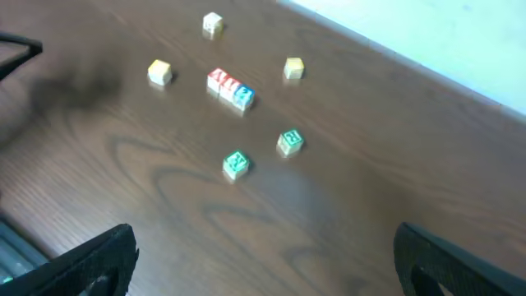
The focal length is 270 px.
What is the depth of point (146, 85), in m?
0.50
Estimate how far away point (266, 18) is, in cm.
64.9
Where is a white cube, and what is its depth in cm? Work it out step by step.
Location: (159, 70)
Edge pixels: (152, 81), (168, 64)
Span in the image = √((168 - 152)² + (81 - 64)²) = 23 px
Real span ≈ 4.5 cm
Depth = focal length · real span / span in the image = 270 · 4.5 / 23 = 52.8 cm
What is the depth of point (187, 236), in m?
0.38
